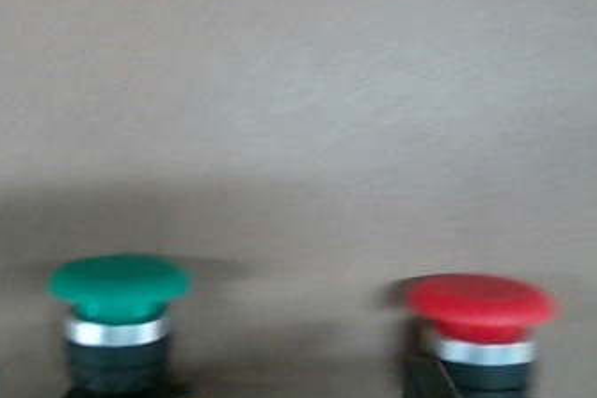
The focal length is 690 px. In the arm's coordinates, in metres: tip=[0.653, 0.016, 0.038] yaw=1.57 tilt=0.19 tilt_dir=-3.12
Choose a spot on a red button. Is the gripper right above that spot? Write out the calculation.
Red button: at (477, 308)
Where the gripper would land: (209, 332)
Gap right in the image ≈ 0.072 m
Gap up in the image ≈ 0.012 m
Image right, in the arm's axes = (cos(yaw), sin(yaw)) = (cos(1.57), sin(1.57)) = (0.001, 1.000)
Image up, in the arm's axes = (-sin(yaw), cos(yaw)) = (-1.000, 0.001)
Move = gap right × image right + gap up × image up = 0.072 × (0.001, 1.000) + 0.012 × (-1.000, 0.001) = (-0.012, 0.072) m
Goal = tip + move = (0.653, 0.016) + (-0.012, 0.072) = (0.641, 0.088) m
Distance to move = √((-0.012)² + 0.072²) = 0.073 m
Lined up (within 0.02 m)? 0.073 ≥ 0.02, so no
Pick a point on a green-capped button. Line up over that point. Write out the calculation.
Green-capped button: at (118, 288)
Where the gripper would land: (209, 332)
Gap right in the image ≈ -0.022 m
Gap up in the image ≈ 0.018 m
Image right, in the arm's axes = (cos(yaw), sin(yaw)) = (cos(1.57), sin(1.57)) = (0.001, 1.000)
Image up, in the arm's axes = (-sin(yaw), cos(yaw)) = (-1.000, 0.001)
Move = gap right × image right + gap up × image up = -0.022 × (0.001, 1.000) + 0.018 × (-1.000, 0.001) = (-0.018, -0.022) m
Goal = tip + move = (0.653, 0.016) + (-0.018, -0.022) = (0.635, -0.006) m
Distance to move = √((-0.018)² + (-0.022)²) = 0.028 m
Lined up to begin with (within 0.02 m)? 0.028 ≥ 0.02, so no
